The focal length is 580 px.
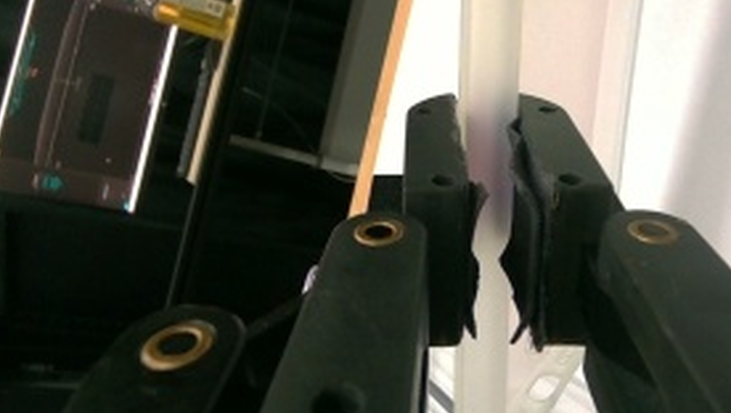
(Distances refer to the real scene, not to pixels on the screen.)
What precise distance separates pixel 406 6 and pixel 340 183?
1.415 m

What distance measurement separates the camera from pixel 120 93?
1.564m

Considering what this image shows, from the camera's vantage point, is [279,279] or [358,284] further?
[279,279]

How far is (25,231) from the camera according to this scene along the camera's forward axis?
1508 mm

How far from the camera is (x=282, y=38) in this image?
189.8cm

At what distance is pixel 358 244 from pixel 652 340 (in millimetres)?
37

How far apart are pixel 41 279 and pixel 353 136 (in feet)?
3.006

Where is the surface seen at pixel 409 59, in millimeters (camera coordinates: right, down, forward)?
(36, -118, 455)

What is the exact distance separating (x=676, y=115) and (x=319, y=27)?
193.0cm

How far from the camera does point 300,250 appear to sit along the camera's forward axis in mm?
1659

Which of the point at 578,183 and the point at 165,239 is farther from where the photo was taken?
the point at 165,239

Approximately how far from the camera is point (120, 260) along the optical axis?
1.586 m

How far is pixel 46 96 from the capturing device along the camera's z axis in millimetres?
1526

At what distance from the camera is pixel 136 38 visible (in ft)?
5.144

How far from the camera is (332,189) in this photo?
6.406 ft

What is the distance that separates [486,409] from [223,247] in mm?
1565

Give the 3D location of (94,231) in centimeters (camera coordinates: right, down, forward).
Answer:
(-65.9, 5.8, 151.6)

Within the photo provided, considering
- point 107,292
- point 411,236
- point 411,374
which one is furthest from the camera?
point 107,292

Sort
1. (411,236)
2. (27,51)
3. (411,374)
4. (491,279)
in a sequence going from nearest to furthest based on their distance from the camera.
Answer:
1. (411,374)
2. (411,236)
3. (491,279)
4. (27,51)

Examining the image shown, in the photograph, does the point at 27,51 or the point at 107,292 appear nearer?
the point at 27,51

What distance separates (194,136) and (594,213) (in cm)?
142.6

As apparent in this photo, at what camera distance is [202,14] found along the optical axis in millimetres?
1273

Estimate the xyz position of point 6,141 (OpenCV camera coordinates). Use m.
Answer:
(-0.865, -0.162, 1.510)
